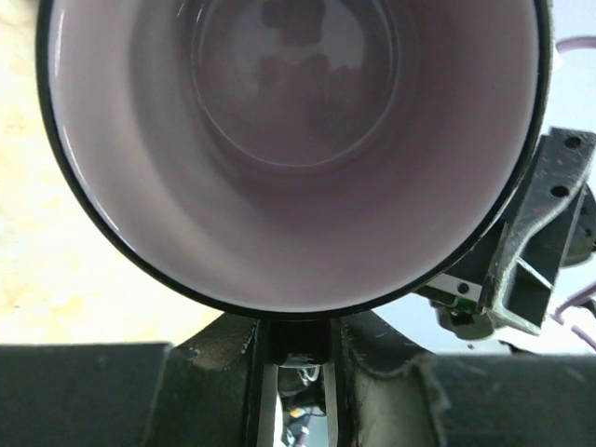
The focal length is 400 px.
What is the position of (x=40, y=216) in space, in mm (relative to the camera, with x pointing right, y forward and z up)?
(-213, 332, 6)

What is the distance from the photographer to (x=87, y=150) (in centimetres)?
8.1

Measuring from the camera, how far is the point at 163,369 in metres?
0.040

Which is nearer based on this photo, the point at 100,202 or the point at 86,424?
the point at 86,424

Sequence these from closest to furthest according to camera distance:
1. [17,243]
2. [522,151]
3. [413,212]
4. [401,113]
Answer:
1. [522,151]
2. [413,212]
3. [401,113]
4. [17,243]

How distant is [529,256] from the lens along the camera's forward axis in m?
0.198

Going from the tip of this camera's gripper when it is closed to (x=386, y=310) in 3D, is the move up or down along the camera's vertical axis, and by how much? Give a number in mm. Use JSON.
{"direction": "down", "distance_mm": 174}

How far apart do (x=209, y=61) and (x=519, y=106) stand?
8.8 cm

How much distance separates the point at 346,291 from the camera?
0.292 feet

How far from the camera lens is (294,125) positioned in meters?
0.129

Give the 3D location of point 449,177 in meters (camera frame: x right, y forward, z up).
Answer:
(0.036, 0.095, 0.011)

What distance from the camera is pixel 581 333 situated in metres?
0.413

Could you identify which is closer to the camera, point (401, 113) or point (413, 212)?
point (413, 212)

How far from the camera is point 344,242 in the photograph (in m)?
0.103

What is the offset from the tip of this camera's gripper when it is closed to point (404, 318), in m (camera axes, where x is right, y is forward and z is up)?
(0.236, 0.744, -0.191)

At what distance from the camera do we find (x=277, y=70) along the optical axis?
128 millimetres

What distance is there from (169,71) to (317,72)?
1.78 inches

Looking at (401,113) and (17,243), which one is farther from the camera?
(17,243)

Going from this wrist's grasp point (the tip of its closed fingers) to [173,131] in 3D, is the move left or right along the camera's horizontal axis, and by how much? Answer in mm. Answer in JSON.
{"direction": "left", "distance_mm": 35}

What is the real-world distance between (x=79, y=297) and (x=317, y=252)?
32.2cm

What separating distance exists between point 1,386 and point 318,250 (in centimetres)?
7.6

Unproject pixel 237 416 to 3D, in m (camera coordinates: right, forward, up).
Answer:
(-0.010, 0.068, -0.033)

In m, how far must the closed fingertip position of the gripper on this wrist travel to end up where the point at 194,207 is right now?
0.059

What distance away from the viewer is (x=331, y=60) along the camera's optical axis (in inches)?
4.99

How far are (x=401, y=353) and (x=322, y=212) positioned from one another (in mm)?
51

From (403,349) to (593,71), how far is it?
2.564 ft

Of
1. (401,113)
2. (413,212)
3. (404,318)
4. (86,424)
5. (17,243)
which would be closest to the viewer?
(86,424)
